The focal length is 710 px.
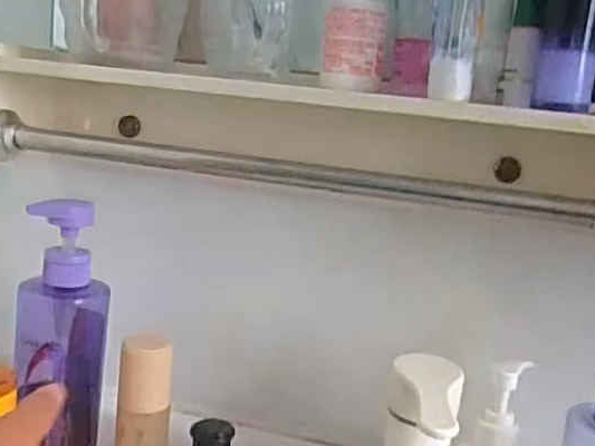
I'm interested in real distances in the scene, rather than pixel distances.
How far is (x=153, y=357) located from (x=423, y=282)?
8.88 inches

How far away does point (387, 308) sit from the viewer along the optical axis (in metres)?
0.599

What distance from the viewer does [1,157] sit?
0.573m

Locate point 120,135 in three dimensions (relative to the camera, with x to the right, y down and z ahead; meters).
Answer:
(-0.155, -0.076, 0.619)

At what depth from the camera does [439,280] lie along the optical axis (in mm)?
584

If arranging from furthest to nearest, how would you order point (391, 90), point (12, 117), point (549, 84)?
point (12, 117), point (391, 90), point (549, 84)

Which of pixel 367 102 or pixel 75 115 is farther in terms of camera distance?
pixel 75 115

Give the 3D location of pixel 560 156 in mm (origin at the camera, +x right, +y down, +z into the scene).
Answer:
(214, -54, 575)

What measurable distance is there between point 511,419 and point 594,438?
5.3cm

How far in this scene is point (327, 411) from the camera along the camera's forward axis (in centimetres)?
62.1

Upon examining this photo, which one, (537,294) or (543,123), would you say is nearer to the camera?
(543,123)

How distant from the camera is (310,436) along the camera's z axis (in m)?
0.624

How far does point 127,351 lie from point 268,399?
0.532ft

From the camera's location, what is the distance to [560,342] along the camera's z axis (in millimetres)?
565

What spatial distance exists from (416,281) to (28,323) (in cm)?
31.2

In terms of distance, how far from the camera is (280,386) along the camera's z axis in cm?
63.5

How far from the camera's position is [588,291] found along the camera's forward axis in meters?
0.542

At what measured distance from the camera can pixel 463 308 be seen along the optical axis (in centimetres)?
58.5

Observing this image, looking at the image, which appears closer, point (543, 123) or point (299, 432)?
point (543, 123)

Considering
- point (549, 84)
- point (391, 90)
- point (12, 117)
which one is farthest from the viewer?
point (12, 117)

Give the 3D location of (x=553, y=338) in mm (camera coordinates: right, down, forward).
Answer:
(205, 93, 567)

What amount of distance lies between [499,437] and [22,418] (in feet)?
1.018

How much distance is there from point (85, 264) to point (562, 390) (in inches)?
15.54
